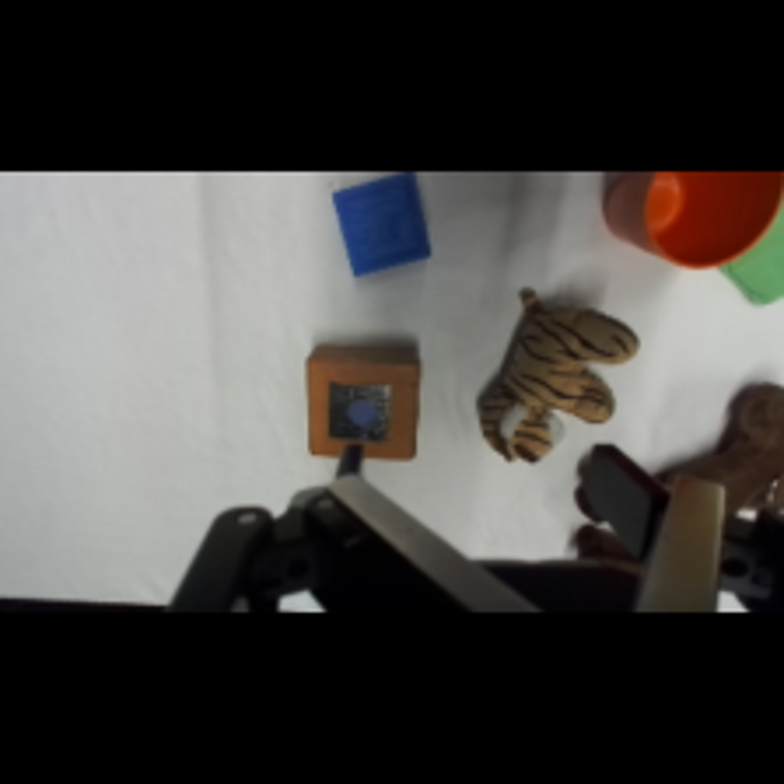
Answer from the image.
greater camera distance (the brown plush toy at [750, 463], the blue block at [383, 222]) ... The brown plush toy.
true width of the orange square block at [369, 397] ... 0.09 m.
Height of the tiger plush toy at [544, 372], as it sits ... 0.07 m.
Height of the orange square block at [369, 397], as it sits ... 0.04 m.
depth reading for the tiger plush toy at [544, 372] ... 0.31 m.
